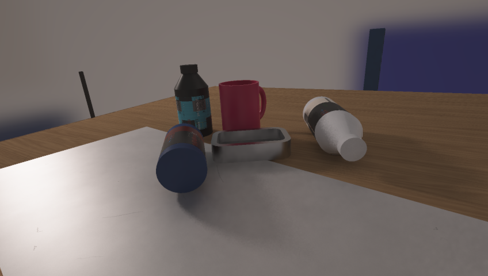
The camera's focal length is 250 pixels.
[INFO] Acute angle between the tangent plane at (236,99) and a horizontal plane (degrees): 90
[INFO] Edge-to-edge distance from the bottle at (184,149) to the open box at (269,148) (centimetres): 1
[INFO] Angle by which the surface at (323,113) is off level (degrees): 35
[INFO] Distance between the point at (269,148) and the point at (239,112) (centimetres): 9
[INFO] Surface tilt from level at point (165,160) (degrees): 90
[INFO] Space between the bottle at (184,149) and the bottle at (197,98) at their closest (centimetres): 5
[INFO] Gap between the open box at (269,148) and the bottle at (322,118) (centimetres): 4
